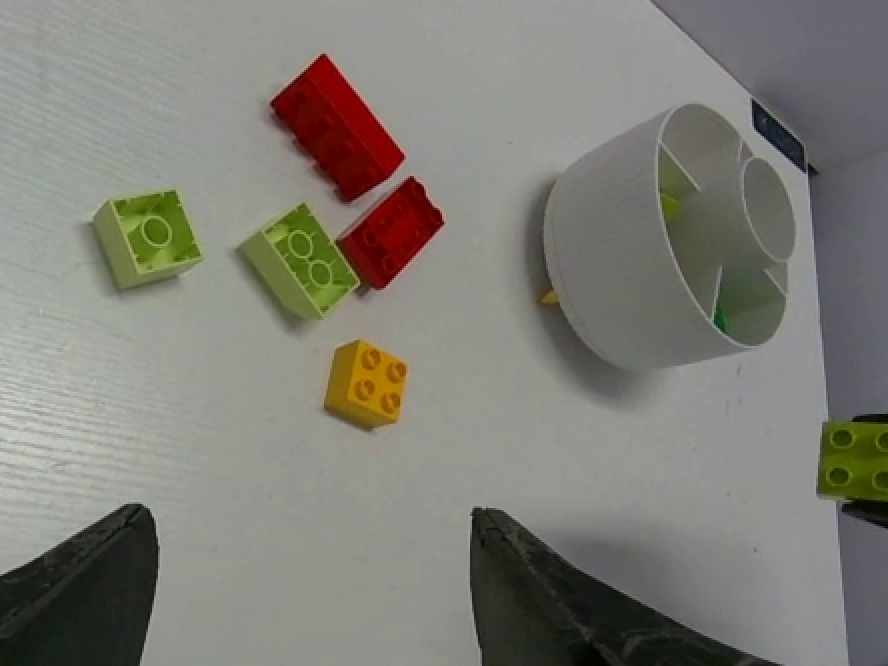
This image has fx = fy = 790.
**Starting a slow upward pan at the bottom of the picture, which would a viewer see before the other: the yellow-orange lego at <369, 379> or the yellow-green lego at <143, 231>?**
the yellow-orange lego

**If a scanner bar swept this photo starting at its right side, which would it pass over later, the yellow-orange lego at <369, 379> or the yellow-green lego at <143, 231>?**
the yellow-green lego

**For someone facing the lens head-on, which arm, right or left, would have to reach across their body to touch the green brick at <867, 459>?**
right

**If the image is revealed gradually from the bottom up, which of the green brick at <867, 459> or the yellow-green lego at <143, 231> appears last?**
the yellow-green lego

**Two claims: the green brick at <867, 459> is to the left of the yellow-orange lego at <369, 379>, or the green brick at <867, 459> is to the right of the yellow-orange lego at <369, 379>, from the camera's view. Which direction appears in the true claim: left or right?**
right

